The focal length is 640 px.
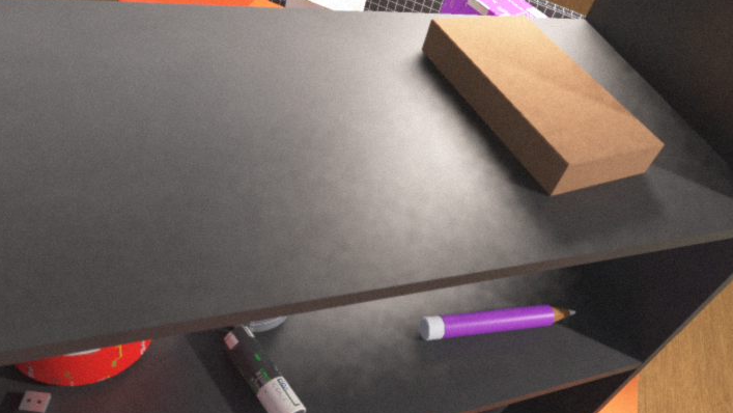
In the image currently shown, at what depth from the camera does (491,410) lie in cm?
52.6

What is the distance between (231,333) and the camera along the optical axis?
1.272ft

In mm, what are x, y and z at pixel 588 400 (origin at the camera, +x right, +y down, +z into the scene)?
(187, 163, 525)

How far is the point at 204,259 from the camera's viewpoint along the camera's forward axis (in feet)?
0.814

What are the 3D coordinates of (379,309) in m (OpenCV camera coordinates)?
(0.010, 0.073, 0.447)

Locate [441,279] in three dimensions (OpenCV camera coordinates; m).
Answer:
(0.032, 0.031, 0.270)

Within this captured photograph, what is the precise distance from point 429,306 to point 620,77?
0.686ft

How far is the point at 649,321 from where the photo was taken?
1.501ft

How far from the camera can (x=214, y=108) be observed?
313mm

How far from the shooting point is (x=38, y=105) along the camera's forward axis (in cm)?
28.7

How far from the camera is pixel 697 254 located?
1.363 ft

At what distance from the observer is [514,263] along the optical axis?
285 mm

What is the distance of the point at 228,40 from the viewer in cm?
35.7
